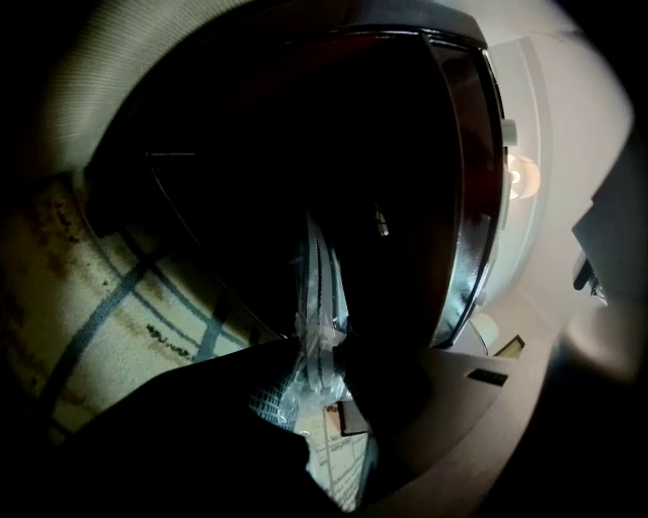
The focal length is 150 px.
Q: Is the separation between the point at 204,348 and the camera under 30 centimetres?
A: yes
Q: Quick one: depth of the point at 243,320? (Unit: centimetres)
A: ~24.5 centimetres
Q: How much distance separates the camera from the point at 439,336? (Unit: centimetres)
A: ~20.3 centimetres
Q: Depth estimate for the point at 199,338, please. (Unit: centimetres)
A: ~15.4 centimetres
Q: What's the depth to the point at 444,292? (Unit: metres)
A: ~0.139 metres
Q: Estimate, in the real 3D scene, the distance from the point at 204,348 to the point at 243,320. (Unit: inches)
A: ~3.7 inches
